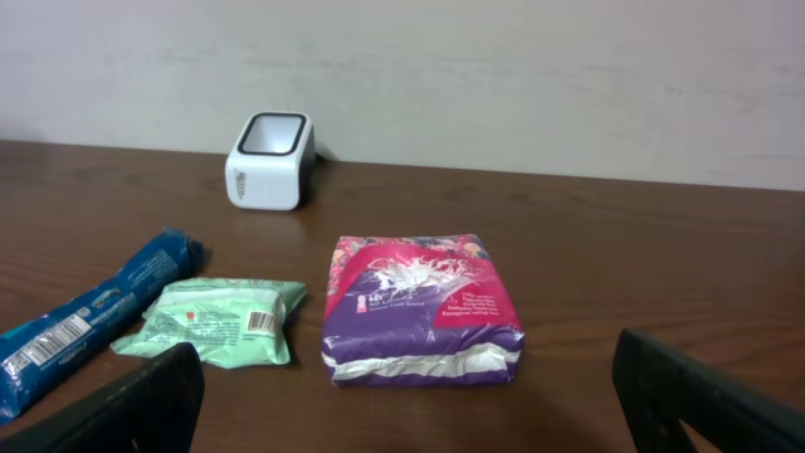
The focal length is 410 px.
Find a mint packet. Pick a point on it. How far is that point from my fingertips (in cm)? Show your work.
Where the fingertips would meet: at (397, 374), depth ≈ 9.5 cm
Mint packet: at (219, 313), depth ≈ 30.0 cm
Ahead = object depth − fingertip depth = 30.0 − 9.5 = 20.5 cm
Right of the fingertips ≈ -13.2 cm
Down from the fingertips ≈ 3.1 cm
Distance = √(ahead² + right² + down²) = √(20.5² + (-13.2)² + 3.1²) = 24.6 cm
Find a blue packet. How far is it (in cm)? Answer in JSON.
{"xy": [45, 347], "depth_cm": 27.5}
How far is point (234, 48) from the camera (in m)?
0.573
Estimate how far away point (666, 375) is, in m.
0.076
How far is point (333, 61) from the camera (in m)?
0.567
